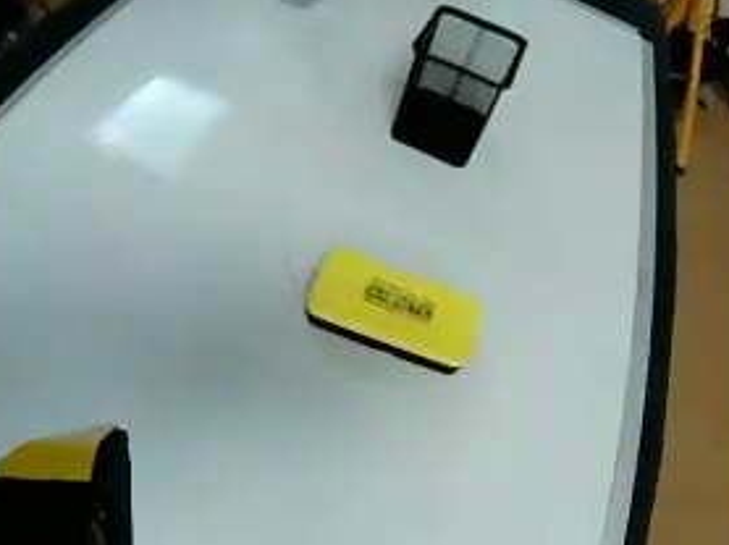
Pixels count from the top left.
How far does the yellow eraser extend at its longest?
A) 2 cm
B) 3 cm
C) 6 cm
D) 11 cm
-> D
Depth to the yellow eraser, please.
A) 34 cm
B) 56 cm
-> A
